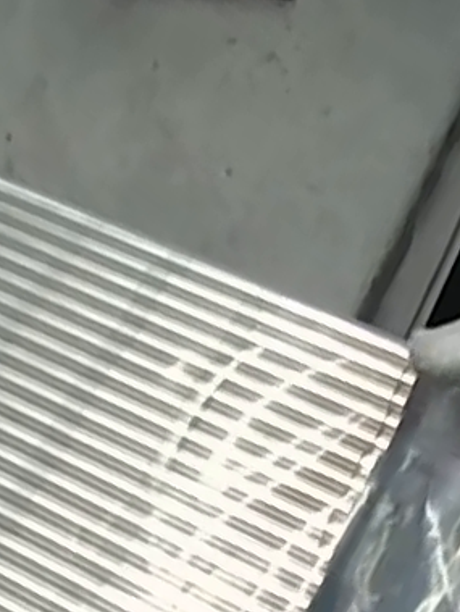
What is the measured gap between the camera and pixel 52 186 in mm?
366

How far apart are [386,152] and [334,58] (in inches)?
2.08

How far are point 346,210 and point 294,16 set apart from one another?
0.324 feet

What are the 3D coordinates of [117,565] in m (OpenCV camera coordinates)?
(-0.033, 0.077, 0.273)

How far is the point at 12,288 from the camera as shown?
33.0 cm

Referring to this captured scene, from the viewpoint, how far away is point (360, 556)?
0.28m

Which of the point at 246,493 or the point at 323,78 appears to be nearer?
the point at 246,493

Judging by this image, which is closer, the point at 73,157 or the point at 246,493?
the point at 246,493

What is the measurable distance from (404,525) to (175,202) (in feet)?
0.48

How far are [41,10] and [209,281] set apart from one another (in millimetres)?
165

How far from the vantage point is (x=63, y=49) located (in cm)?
40.4

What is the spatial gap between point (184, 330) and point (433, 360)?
0.284ft

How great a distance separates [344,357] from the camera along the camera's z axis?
0.998ft

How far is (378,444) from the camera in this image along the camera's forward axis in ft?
0.94

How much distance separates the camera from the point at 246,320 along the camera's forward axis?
31.4 centimetres

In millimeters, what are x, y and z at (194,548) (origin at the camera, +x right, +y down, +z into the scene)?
(-11, 72, 275)

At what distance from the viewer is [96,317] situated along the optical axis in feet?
1.05

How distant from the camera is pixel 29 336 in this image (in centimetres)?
31.8

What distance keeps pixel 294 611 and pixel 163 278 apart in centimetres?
12.2

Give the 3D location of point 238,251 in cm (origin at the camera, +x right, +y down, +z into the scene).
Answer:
(0.3, -1.9, 34.1)
